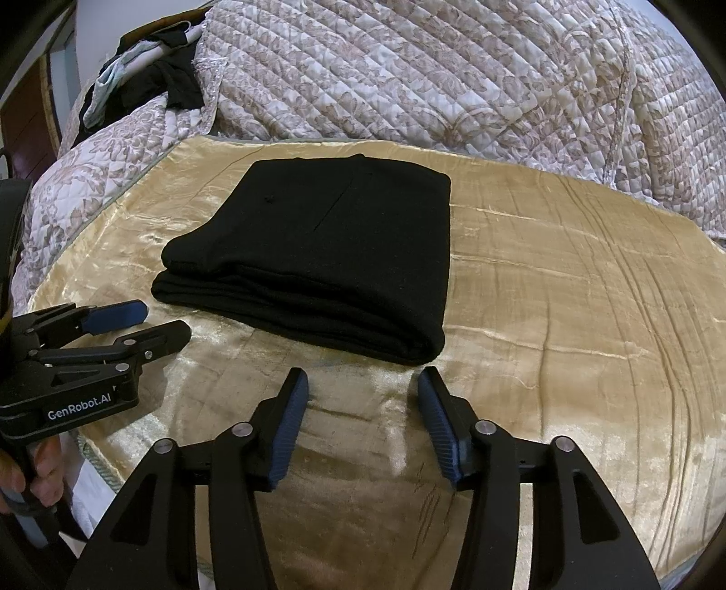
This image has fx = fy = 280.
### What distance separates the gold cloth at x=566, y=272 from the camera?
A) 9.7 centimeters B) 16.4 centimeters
B)

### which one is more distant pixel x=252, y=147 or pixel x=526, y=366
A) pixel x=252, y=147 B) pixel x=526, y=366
A)

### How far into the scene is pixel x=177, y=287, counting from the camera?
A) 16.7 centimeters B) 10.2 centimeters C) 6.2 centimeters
A)

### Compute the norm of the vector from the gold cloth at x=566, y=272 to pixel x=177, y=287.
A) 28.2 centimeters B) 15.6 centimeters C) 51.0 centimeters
A)

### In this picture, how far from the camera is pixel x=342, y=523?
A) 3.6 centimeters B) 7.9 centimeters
B)

